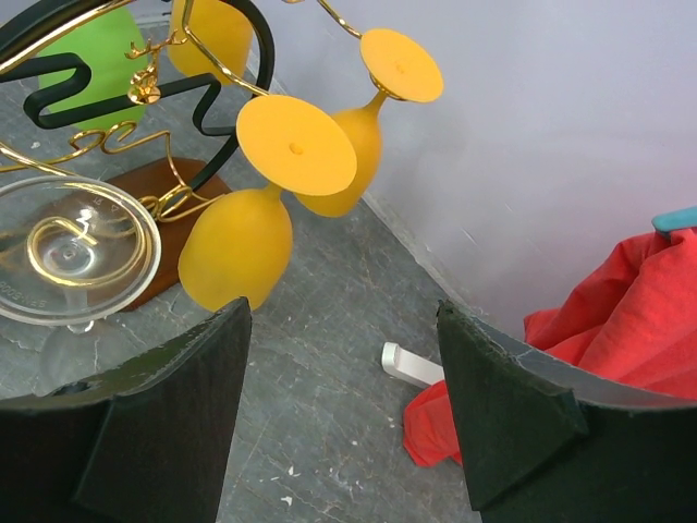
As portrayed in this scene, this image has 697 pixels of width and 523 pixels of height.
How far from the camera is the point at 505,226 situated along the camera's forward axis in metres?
0.520

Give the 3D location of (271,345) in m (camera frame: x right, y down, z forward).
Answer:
(-0.083, 0.090, 0.463)

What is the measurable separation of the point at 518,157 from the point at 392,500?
39.4 cm

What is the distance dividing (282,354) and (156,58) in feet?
0.999

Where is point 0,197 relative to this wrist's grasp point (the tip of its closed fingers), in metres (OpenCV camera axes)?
(-0.129, -0.041, 0.009)

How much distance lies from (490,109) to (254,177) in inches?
12.01

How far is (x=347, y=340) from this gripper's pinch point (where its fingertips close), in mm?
368

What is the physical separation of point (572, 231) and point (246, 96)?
1.588 feet

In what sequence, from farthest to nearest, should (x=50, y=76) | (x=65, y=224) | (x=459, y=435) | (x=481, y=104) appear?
1. (x=481, y=104)
2. (x=50, y=76)
3. (x=65, y=224)
4. (x=459, y=435)

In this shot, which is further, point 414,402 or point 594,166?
point 414,402

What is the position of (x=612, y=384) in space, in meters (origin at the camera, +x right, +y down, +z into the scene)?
(0.049, 0.023, 0.078)

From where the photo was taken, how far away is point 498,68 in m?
0.446

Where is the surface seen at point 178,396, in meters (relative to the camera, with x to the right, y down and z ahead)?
(-0.034, 0.027, 0.084)

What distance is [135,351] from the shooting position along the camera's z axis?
0.401 meters

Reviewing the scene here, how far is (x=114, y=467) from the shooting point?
0.206 ft

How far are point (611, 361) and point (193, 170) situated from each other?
0.474 metres

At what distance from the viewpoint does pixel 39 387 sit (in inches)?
13.93

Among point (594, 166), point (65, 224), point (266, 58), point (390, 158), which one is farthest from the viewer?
point (390, 158)

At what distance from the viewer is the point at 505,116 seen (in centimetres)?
46.3

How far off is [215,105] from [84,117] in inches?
14.03

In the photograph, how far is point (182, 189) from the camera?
44.7cm

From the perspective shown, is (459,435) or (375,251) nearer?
(459,435)

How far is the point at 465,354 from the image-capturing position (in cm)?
11.5

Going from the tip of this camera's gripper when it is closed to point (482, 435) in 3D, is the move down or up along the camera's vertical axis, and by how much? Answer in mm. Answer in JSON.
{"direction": "down", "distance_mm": 24}

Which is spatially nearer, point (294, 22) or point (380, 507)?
point (380, 507)

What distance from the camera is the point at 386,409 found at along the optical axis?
1.601 feet

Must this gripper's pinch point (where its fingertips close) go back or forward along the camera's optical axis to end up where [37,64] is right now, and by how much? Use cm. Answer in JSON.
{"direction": "forward", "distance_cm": 6.6}
